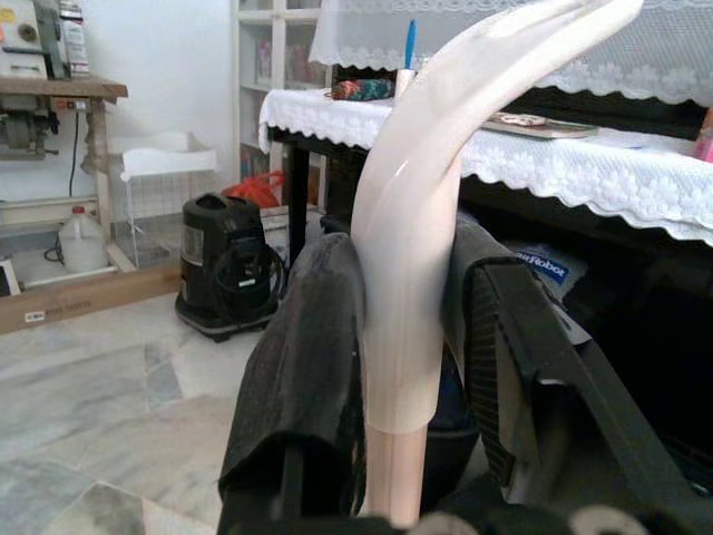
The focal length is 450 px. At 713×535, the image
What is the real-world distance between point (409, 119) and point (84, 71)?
179.4cm

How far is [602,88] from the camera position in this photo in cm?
101.5

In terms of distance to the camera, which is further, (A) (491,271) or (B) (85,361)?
(B) (85,361)

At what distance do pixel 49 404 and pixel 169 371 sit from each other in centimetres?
28.2

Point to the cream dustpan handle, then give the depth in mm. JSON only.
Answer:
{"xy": [418, 255], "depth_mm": 83}

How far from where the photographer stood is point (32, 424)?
1.037 meters

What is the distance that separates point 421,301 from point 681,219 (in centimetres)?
83.3

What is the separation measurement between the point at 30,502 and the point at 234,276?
67.8 centimetres

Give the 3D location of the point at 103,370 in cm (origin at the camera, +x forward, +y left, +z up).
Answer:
(121.8, 70.3, -30.8)

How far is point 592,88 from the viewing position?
1.027 metres

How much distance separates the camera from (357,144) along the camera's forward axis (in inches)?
46.77

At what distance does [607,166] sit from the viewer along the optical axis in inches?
31.31

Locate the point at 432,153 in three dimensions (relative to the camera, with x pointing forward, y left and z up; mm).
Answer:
(74, -12, 18)

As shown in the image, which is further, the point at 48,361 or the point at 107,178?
the point at 107,178

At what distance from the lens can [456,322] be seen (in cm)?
8.7

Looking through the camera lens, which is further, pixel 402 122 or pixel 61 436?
pixel 61 436

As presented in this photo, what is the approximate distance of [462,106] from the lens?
0.070 metres

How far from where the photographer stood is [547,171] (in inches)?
34.10
